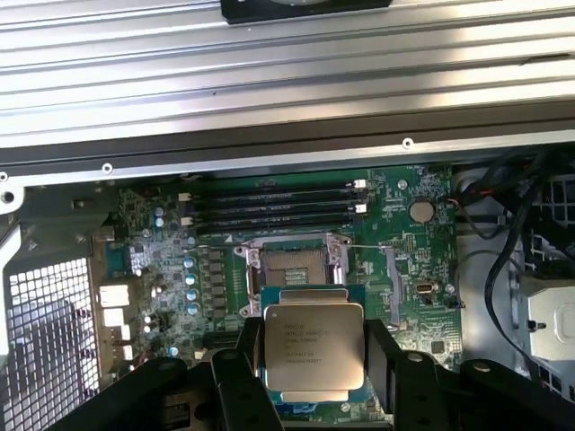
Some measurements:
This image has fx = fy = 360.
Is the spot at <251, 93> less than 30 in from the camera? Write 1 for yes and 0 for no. 1
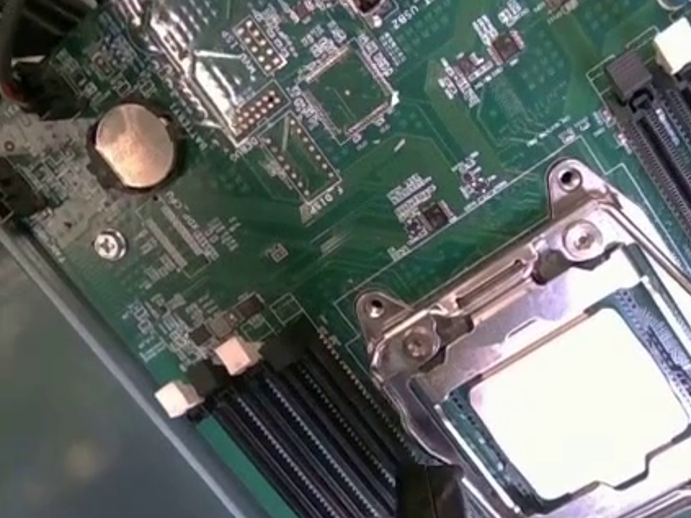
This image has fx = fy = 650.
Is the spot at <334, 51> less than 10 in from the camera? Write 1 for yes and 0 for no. 1
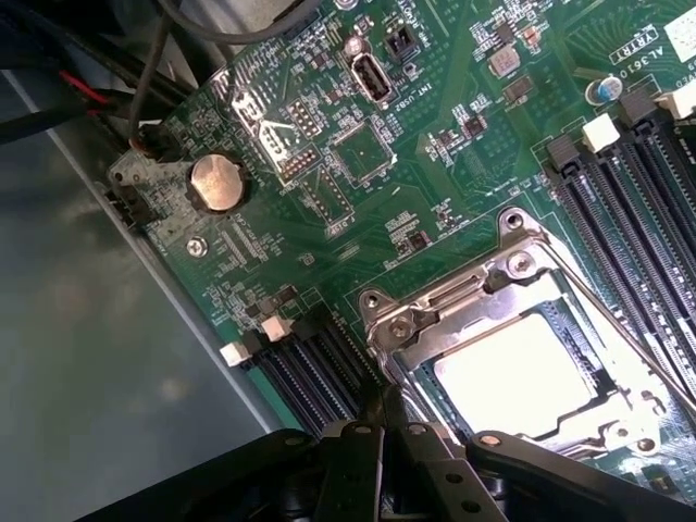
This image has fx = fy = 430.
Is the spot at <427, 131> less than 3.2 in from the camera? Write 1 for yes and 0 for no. 0
